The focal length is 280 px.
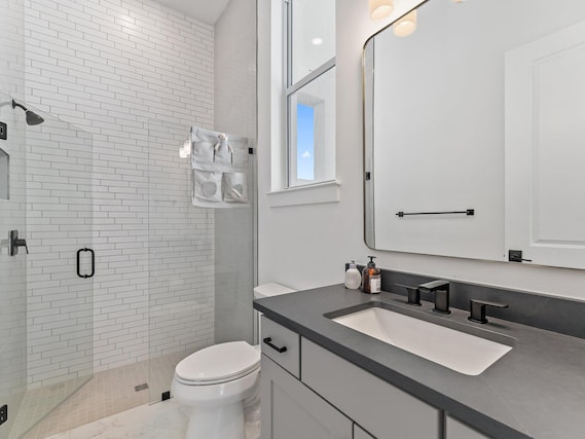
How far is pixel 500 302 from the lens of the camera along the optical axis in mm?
947

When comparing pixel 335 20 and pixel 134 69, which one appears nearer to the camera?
pixel 335 20

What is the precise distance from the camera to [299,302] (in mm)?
1093

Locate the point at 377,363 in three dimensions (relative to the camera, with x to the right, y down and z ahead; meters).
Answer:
(0.19, 0.32, 0.64)

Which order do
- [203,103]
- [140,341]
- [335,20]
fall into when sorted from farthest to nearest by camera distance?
[203,103]
[140,341]
[335,20]

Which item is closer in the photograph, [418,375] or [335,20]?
[418,375]

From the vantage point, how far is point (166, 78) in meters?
2.74

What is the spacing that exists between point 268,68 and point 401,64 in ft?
4.02

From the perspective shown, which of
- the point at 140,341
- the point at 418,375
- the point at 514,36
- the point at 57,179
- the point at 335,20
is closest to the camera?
the point at 418,375

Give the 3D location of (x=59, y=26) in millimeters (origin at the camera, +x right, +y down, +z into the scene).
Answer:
(-1935, -1600, 2247)

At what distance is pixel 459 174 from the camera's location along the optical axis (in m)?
1.08

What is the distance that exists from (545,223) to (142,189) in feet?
9.09

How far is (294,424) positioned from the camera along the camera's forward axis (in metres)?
0.90

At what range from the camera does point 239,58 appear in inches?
103

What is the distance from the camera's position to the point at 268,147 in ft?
7.13

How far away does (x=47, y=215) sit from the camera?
6.79ft

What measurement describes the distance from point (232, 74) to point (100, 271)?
2.18 metres

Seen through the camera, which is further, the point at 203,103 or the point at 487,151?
the point at 203,103

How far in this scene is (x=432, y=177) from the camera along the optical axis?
116 cm

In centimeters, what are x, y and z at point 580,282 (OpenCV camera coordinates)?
(79, 17, 81)

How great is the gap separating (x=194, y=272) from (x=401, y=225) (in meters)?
1.87

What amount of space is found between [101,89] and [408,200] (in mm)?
2704

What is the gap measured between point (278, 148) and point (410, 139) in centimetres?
113
